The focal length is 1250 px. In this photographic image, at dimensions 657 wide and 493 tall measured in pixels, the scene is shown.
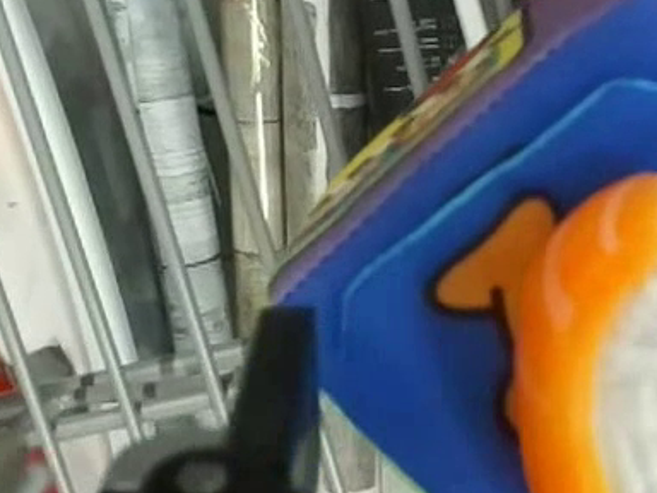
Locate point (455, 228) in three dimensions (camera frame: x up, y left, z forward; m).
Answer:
(0.002, -0.018, 0.172)

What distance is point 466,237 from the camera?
0.172 meters

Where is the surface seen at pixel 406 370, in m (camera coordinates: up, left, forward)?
(-0.018, -0.011, 0.178)

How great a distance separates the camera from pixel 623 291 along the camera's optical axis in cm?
15.0

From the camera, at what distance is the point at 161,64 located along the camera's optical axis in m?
0.811

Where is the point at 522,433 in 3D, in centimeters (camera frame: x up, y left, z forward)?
(-2.5, -2.6, 16.4)

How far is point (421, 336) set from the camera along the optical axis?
176mm

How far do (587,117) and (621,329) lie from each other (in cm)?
3.0

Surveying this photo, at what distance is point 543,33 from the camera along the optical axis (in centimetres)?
17.7

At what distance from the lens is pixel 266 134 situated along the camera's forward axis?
0.820 m

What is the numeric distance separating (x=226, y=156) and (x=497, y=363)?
2.191ft

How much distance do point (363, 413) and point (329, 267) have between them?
2.2cm

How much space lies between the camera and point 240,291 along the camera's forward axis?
852 mm

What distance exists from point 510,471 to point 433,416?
0.014 meters

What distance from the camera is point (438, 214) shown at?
0.565 ft

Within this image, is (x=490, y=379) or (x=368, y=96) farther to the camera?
(x=368, y=96)

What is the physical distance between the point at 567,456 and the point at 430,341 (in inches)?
1.15

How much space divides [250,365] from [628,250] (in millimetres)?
49

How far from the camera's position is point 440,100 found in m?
0.200

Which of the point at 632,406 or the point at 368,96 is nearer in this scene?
the point at 632,406
